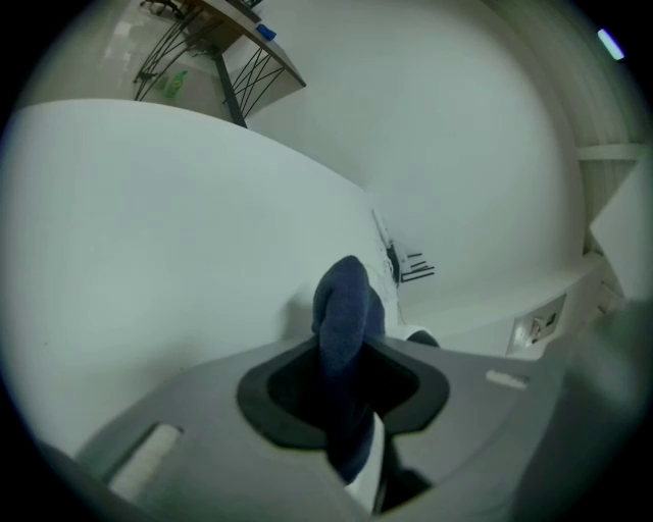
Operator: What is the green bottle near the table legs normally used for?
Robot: Holding liquid
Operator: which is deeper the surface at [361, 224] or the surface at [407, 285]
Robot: The surface at [407, 285].
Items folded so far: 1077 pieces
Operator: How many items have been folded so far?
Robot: 1077 pieces
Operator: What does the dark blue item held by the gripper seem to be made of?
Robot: It seems to be made of soft fabric.
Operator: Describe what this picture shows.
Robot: A fisheye view from a gripper holding a dark blue piece of fabric above a plain white surface, with a table with thin dark metal legs and a green bottle in the background.
